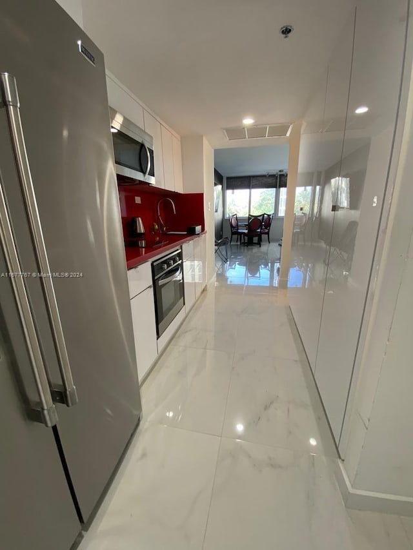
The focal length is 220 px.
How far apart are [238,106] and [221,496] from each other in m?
2.90

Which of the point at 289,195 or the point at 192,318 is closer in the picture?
the point at 192,318

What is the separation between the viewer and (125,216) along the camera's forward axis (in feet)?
7.38

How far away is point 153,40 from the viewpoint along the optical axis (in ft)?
4.42

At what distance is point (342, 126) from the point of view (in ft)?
3.91

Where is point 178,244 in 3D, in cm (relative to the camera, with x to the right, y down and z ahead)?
(-26, -29, 211)

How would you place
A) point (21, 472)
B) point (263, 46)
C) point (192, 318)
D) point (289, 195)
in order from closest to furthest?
point (21, 472)
point (263, 46)
point (192, 318)
point (289, 195)

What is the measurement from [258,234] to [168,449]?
6740 millimetres

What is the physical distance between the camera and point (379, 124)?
82cm

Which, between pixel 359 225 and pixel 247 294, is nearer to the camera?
pixel 359 225

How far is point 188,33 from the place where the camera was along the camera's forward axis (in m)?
1.30

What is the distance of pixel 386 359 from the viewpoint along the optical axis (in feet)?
2.63

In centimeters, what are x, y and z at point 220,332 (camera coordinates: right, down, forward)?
(15, 60, 234)

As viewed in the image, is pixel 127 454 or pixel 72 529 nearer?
pixel 72 529

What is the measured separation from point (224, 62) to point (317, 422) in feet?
7.95

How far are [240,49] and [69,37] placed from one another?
3.83 ft

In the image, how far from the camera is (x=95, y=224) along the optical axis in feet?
2.88

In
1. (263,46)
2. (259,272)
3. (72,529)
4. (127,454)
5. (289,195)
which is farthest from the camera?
(259,272)

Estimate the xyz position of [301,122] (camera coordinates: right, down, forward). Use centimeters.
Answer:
(113, -182, 268)

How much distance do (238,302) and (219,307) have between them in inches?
12.6

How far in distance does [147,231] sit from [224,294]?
4.71 feet

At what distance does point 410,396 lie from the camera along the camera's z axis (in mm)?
819

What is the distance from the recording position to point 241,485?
1.04 metres
